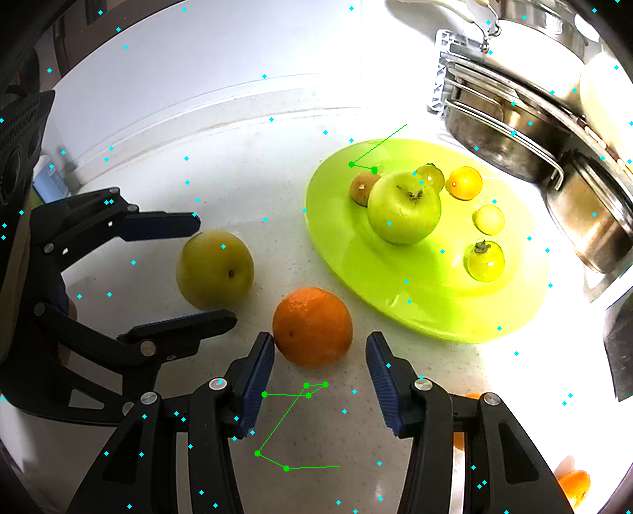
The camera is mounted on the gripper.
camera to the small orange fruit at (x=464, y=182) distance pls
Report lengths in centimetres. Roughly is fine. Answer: 18 cm.
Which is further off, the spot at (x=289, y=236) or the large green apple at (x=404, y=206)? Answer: The spot at (x=289, y=236).
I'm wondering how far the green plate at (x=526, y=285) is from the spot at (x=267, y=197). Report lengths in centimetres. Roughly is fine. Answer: 23 cm.
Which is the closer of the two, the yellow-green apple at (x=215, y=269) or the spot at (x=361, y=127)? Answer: The yellow-green apple at (x=215, y=269).
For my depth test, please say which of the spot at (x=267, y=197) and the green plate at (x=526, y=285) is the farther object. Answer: The spot at (x=267, y=197).
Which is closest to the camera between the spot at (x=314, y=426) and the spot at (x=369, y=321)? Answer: The spot at (x=314, y=426).
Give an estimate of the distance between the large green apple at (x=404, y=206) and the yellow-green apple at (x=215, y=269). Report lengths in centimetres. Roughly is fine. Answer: 11 cm.
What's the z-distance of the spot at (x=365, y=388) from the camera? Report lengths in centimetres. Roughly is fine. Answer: 12 cm.
